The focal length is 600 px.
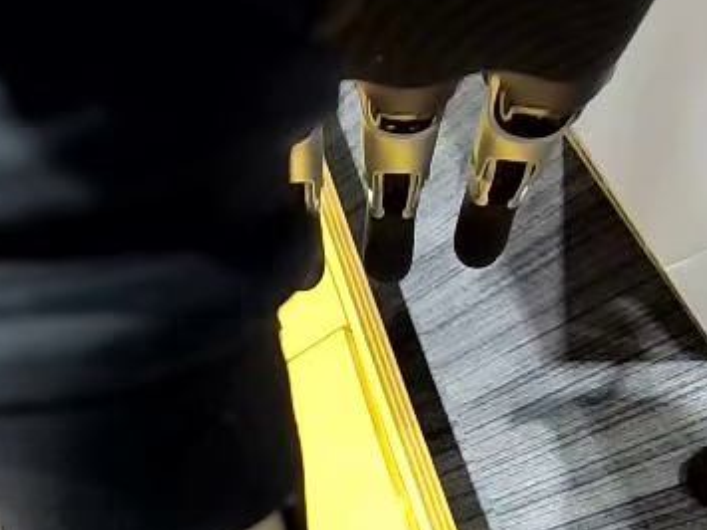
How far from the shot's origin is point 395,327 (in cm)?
70.3

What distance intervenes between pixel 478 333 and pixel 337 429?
21.6cm

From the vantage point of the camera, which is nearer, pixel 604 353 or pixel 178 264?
pixel 178 264

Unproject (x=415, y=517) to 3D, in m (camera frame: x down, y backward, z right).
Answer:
(0.201, -0.451, 0.050)

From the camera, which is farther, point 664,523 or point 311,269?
point 664,523

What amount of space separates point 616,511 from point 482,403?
0.165m

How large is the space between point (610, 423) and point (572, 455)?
4.8 cm

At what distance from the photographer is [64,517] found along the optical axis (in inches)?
2.29

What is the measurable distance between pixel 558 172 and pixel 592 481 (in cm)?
31.1

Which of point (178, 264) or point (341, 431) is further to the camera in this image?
point (341, 431)

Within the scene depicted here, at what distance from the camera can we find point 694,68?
0.155 meters

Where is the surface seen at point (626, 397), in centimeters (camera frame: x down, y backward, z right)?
(12.5, -55.0, 25.8)

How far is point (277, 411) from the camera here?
6.7cm

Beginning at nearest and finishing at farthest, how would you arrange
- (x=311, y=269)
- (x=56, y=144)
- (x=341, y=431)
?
(x=56, y=144) < (x=311, y=269) < (x=341, y=431)

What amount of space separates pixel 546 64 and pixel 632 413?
21.38 inches

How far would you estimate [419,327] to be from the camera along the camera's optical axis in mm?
682

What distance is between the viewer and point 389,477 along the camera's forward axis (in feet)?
1.541

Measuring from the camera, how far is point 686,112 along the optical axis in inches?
6.75

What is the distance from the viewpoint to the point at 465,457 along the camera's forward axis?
62.4 centimetres

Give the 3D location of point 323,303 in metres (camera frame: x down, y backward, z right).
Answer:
(0.034, -0.510, -0.025)

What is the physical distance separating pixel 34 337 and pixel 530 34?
0.066 m

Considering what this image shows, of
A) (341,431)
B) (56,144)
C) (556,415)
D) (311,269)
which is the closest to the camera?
(56,144)

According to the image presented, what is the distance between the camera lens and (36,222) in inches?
1.94
